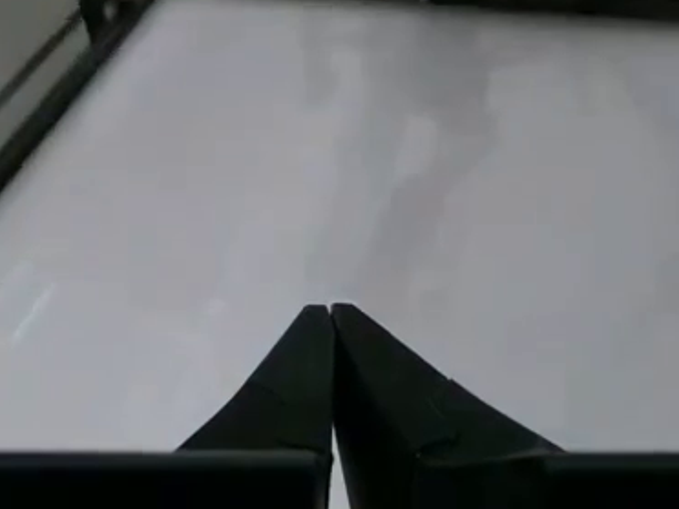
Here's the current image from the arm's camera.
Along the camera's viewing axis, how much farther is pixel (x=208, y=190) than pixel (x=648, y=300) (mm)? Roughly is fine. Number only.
77
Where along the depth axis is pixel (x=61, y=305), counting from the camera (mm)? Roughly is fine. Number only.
438
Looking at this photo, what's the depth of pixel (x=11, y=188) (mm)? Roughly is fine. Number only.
523
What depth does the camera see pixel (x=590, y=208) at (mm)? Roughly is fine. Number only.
502
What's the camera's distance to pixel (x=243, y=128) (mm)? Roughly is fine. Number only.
576
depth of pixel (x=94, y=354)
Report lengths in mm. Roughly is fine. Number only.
410
